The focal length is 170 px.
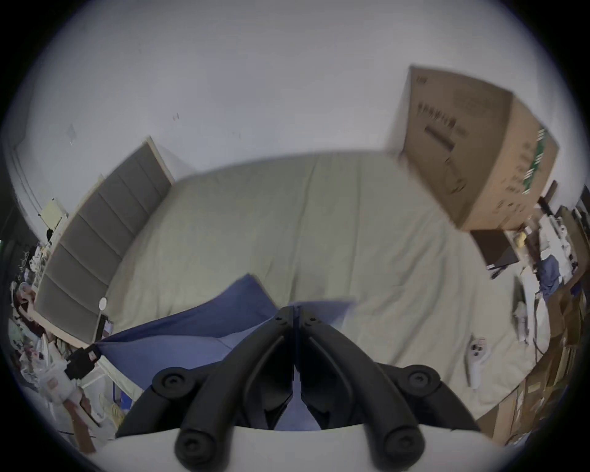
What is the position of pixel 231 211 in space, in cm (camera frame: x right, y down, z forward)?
(-24.9, -9.9, 65.4)

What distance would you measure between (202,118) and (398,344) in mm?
1239

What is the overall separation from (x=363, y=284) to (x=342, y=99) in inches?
32.41

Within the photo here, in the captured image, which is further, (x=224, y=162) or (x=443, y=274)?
(x=224, y=162)

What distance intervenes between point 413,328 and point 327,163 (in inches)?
29.03

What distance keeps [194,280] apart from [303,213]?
412mm

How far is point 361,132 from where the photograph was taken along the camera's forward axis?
0.777 m

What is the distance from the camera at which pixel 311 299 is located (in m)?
0.393

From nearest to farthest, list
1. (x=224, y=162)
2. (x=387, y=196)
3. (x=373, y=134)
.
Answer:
(x=387, y=196) → (x=373, y=134) → (x=224, y=162)

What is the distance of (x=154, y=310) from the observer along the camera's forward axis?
416mm

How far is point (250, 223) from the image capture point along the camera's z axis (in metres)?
0.588

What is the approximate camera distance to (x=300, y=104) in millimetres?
698

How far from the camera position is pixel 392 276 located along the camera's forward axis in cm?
39.1

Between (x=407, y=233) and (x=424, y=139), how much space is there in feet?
1.684

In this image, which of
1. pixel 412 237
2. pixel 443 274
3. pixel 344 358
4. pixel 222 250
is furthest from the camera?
pixel 222 250

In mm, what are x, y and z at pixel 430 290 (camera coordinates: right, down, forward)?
(345, 137, 344)

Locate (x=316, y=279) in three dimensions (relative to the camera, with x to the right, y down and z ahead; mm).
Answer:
(54, 107, 423)

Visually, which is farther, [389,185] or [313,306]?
[389,185]

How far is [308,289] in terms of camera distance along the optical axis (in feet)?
1.342

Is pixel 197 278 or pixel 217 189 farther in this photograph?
pixel 217 189

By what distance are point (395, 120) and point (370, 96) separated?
0.193 m

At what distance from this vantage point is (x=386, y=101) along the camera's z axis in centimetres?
61.9

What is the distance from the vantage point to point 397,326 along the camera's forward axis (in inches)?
12.38
